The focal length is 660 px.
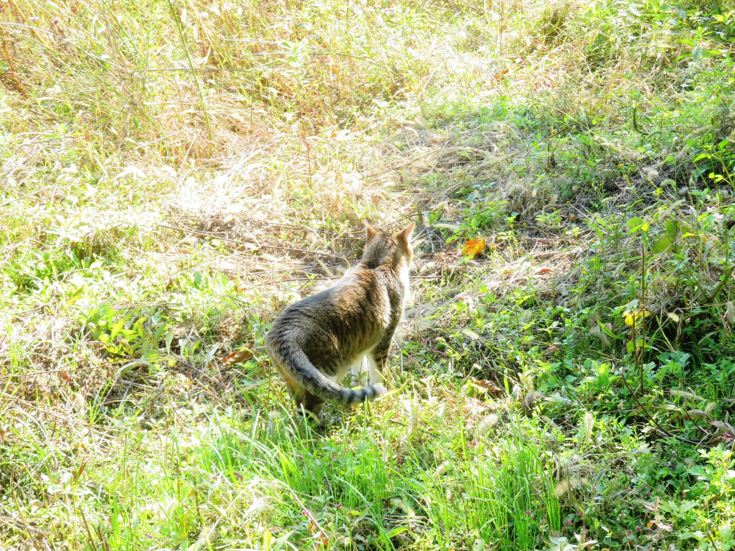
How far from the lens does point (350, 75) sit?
6113mm

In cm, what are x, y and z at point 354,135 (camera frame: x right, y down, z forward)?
(-11, -118, 555)

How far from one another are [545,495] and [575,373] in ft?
2.84

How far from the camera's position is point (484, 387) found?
3099mm

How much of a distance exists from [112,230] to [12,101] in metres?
2.19

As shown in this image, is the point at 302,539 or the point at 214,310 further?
the point at 214,310

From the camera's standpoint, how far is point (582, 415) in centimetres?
271

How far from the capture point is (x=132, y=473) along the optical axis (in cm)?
253

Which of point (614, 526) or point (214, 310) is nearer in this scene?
point (614, 526)

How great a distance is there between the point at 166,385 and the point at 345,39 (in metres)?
4.20

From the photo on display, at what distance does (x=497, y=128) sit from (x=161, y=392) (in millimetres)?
3305

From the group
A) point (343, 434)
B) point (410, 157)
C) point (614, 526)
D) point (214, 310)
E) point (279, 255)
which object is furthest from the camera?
point (410, 157)

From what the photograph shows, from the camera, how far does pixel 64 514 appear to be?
2353 millimetres

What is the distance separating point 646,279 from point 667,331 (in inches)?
10.2

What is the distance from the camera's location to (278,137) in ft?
17.6

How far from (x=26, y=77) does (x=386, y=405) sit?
483 centimetres

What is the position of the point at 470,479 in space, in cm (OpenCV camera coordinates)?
(37, 73, 234)

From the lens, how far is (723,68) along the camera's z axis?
4596 mm

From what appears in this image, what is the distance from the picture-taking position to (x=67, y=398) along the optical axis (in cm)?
297

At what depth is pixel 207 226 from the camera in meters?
4.58

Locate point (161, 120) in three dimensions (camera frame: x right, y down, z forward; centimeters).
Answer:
(-166, -124, 525)

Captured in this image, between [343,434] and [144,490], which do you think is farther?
[343,434]

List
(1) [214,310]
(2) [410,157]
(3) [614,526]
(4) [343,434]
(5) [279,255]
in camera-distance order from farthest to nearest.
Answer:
(2) [410,157], (5) [279,255], (1) [214,310], (4) [343,434], (3) [614,526]
